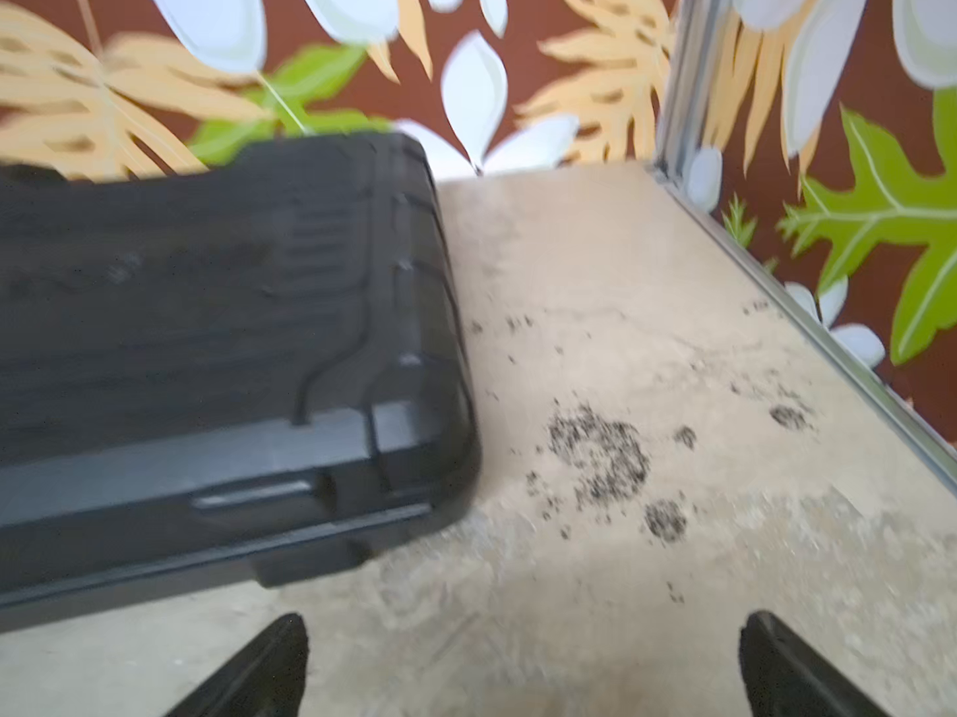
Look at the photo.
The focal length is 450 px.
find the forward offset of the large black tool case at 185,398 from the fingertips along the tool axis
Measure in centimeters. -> 6.7 centimeters.
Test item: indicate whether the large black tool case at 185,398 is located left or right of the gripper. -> Left.
